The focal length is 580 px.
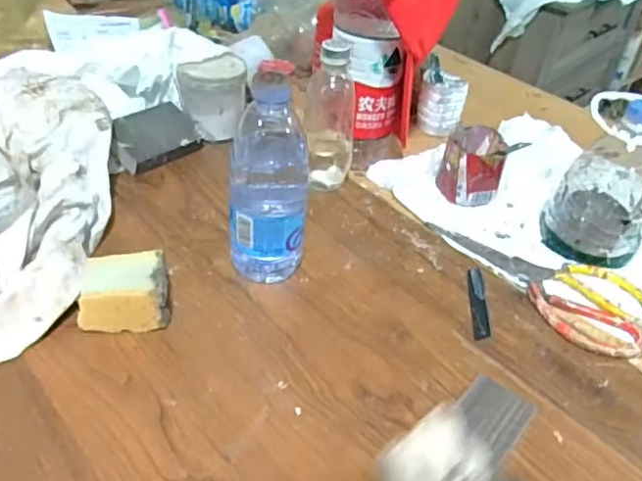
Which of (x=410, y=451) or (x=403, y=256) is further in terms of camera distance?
(x=403, y=256)

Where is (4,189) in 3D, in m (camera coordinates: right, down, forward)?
(-0.272, -0.044, 0.500)

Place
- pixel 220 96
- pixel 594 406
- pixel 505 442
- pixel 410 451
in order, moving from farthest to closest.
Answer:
pixel 220 96
pixel 594 406
pixel 505 442
pixel 410 451

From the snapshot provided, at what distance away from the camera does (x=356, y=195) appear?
692 mm

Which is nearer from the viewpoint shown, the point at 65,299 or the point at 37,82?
the point at 65,299

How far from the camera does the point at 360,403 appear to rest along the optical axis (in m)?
0.46

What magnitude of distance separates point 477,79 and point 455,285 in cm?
56.3

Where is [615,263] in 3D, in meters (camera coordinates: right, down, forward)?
(0.315, 0.024, 0.615)

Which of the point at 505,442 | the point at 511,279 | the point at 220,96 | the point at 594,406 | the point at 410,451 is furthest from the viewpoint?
the point at 220,96

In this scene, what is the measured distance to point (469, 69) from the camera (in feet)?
3.42

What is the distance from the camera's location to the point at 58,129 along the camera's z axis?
2.078 ft

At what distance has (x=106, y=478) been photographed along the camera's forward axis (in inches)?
15.64

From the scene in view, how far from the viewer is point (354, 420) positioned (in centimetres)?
44.9

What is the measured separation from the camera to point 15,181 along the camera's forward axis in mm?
502

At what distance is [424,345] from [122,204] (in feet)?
1.21

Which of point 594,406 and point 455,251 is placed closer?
point 594,406

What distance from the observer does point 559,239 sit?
0.63 meters

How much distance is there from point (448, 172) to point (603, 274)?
202 mm

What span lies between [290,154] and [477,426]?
0.27 m

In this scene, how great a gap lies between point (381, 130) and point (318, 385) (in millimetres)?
372

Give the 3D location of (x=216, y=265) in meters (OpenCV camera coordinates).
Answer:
(-0.105, 0.025, 0.578)

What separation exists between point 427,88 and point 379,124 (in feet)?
0.44

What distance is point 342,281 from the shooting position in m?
0.57
